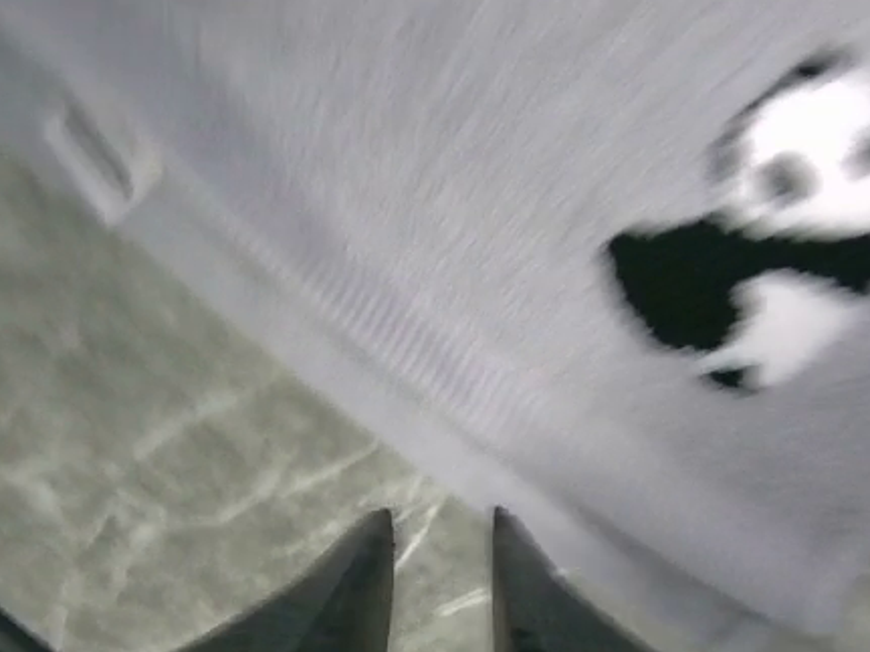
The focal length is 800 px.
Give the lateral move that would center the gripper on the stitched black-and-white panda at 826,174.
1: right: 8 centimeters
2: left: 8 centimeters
1
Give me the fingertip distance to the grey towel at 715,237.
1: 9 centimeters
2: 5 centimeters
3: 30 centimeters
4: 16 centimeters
1
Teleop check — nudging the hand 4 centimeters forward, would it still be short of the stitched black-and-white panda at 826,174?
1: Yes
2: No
1
